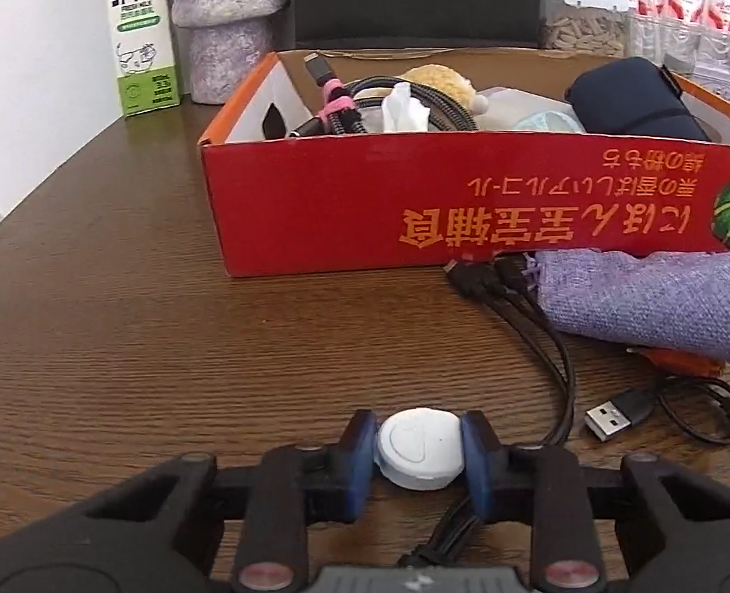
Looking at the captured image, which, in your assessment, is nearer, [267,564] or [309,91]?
[267,564]

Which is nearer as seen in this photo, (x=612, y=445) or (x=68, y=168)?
(x=612, y=445)

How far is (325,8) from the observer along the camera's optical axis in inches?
18.71

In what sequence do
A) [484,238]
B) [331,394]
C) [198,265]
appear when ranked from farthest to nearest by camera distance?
[198,265], [484,238], [331,394]

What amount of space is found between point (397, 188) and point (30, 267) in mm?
238

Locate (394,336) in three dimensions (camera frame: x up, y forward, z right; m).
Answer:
(-0.016, 0.215, 0.012)

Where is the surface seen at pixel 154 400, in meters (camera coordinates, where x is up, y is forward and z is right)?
(-0.040, 0.191, -0.083)

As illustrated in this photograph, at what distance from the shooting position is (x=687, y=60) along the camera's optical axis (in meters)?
0.461

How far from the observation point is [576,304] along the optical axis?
19.9 cm

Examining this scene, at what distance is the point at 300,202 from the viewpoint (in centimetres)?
22.8

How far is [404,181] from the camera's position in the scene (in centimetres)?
22.2

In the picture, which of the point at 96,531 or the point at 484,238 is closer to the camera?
the point at 96,531

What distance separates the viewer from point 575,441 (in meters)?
0.165

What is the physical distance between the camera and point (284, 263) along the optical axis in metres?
0.249

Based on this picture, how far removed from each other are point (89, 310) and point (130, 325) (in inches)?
1.31

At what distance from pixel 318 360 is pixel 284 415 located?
3.0cm

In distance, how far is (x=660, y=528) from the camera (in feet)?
0.208

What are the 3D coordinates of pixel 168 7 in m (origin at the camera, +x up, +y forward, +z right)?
(0.319, 0.490, -0.227)

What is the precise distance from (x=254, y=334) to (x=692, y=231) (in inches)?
9.07

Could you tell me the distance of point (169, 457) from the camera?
6.67 inches

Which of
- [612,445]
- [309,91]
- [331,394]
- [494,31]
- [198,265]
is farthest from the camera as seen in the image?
[494,31]

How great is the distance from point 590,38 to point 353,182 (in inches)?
16.59

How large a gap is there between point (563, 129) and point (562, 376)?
0.134 metres
